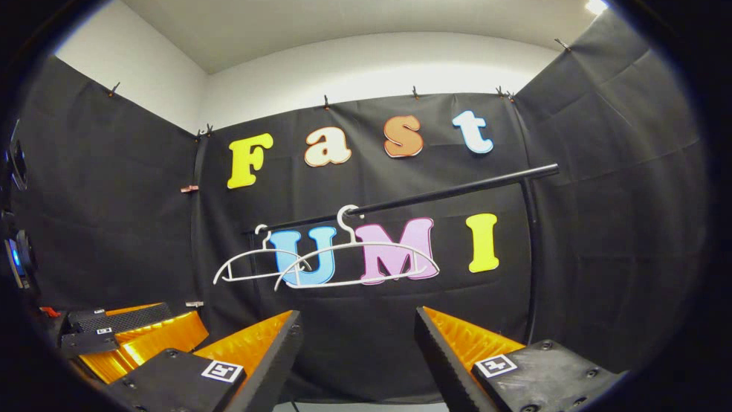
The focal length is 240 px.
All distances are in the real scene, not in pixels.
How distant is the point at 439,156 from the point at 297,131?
72.9 cm

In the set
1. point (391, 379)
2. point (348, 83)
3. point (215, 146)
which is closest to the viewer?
point (391, 379)

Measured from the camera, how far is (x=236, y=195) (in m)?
1.052

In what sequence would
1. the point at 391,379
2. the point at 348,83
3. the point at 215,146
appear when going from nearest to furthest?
the point at 391,379, the point at 215,146, the point at 348,83

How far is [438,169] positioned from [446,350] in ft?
3.499

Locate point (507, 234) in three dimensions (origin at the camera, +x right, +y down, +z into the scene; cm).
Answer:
(69.0, 15.8, 99.9)

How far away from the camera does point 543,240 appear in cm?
93.1

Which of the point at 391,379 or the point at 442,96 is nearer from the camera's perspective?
the point at 391,379

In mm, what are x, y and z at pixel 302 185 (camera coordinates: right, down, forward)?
(-294, -107, 1062)

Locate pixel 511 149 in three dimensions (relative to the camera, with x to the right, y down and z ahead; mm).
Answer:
(811, -347, 1105)

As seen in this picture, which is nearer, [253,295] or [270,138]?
[253,295]

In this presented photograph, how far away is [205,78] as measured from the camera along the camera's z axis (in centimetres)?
158.4

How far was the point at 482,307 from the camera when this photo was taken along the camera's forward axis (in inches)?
36.54

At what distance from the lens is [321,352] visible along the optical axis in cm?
87.6

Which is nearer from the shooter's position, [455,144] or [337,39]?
[455,144]

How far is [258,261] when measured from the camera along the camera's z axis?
98.5cm

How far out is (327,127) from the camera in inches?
44.66

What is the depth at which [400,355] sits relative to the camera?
875 mm

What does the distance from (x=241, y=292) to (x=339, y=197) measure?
703 millimetres

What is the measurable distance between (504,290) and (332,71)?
79.36 inches

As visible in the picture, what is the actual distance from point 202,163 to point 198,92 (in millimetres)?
1160

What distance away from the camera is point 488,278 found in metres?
0.959

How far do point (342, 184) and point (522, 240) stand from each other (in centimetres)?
94.2
